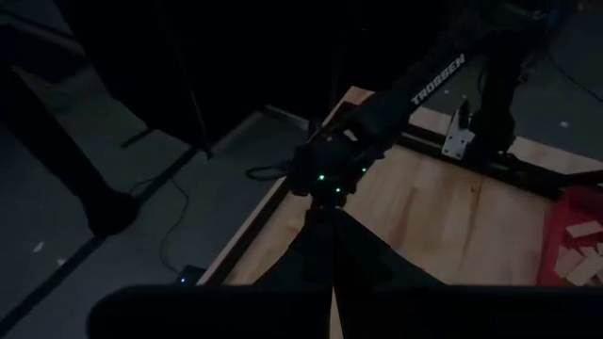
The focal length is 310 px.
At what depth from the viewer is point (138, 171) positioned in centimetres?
189.2

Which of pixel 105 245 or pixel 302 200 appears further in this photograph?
pixel 105 245

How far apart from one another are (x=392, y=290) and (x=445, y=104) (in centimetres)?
254.3

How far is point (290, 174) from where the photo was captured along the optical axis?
0.511 meters

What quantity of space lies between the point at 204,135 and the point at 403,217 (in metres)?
1.471

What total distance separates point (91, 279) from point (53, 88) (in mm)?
1911

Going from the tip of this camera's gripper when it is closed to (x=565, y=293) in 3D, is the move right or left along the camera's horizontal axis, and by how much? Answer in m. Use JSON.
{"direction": "right", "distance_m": 0.020}

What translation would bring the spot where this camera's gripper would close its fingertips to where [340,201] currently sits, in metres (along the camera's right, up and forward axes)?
(0.053, -0.032, 0.417)

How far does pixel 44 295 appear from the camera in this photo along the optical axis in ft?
4.602

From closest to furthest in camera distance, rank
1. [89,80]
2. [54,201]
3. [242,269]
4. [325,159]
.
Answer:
[325,159]
[242,269]
[54,201]
[89,80]

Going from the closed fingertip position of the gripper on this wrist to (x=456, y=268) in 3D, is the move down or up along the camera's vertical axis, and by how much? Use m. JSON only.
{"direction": "down", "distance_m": 0.170}

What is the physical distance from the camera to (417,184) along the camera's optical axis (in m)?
0.731

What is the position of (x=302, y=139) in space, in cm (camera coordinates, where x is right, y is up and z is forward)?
(-0.5, 22.2, 207.1)

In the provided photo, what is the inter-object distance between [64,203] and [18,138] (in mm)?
740

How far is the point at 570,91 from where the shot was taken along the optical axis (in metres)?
2.406

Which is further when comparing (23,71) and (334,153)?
(23,71)

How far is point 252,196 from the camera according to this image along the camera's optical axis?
1772 millimetres

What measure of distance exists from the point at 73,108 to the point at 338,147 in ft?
8.639

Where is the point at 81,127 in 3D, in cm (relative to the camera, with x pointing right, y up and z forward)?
(-159.5, 32.3, 216.8)

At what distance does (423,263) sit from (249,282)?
1.127ft

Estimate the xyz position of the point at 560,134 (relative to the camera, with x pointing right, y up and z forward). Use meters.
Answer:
(1.776, 0.266, 2.089)

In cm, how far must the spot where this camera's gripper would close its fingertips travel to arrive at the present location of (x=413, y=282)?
5.2

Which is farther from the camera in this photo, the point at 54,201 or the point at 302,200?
the point at 54,201

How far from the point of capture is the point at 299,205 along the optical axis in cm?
69.1

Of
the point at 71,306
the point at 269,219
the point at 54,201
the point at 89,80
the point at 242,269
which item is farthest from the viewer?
the point at 89,80

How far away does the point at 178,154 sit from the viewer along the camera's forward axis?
1.987 meters

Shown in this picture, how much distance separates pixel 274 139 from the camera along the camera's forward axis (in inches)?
81.67
